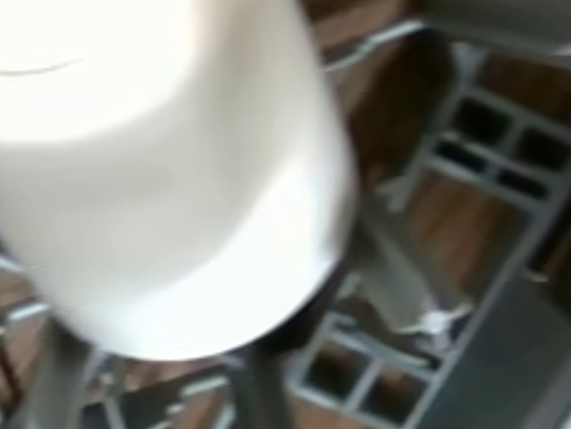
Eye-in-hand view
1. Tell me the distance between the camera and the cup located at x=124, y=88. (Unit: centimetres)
11.9
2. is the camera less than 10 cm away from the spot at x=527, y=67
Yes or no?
No.
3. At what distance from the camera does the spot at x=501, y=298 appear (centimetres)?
24.2
